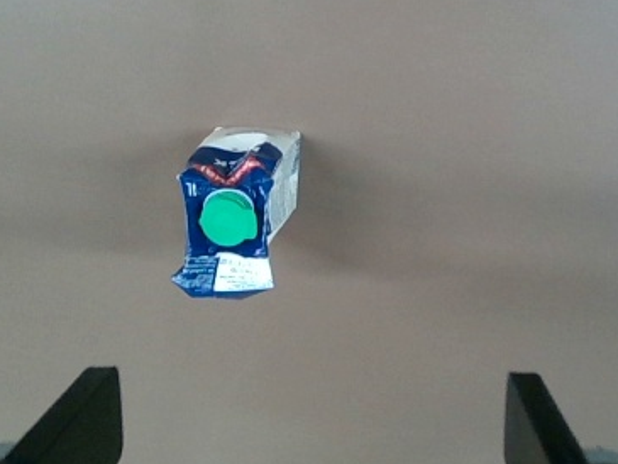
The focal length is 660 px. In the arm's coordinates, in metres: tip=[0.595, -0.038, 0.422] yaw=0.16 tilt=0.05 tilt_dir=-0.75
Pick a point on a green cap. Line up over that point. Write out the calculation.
Green cap: at (229, 219)
Where the gripper would land: (331, 144)
Error right in the picture ≈ -0.062 m
Error up in the picture ≈ -0.017 m
Picture right, in the arm's axes = (cos(yaw), sin(yaw)) = (cos(0.16), sin(0.16)) = (0.987, 0.159)
Picture up, in the arm's axes = (-sin(yaw), cos(yaw)) = (-0.159, 0.987)
Move = error right × picture right + error up × picture up = -0.062 × (0.987, 0.159) + (-0.017) × (-0.159, 0.987) = (-0.058, -0.027) m
Target = tip + move = (0.595, -0.038) + (-0.058, -0.027) = (0.537, -0.065) m
Distance to move = √((-0.058)² + (-0.027)²) = 0.064 m
Lined up already (within 0.02 m)? 0.064 ≥ 0.02, so no
